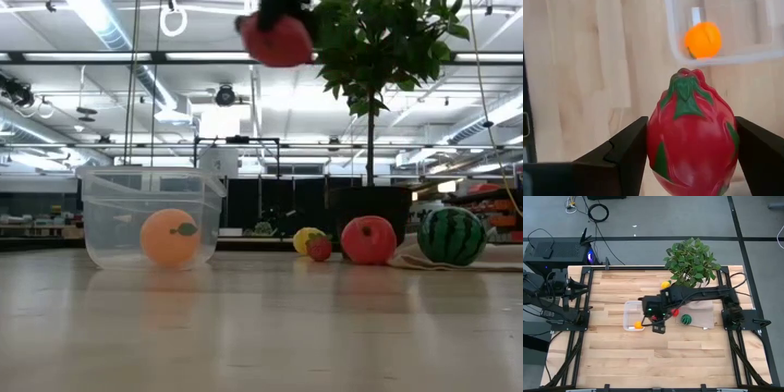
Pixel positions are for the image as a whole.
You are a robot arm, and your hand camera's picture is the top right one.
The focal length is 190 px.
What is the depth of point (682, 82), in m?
0.083
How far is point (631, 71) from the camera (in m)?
0.323
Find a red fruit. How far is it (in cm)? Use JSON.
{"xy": [691, 139], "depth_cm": 7.6}
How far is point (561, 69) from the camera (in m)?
0.338
